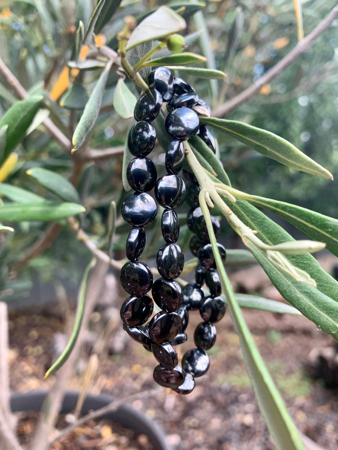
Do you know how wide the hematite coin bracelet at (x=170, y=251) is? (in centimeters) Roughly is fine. 2 cm
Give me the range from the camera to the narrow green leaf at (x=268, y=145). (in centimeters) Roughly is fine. 10 cm
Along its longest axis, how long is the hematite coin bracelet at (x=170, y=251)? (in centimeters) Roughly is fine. 8 cm
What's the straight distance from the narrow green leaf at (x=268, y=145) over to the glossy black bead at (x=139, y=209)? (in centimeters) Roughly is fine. 4 cm
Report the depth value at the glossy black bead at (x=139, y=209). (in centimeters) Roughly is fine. 9 cm
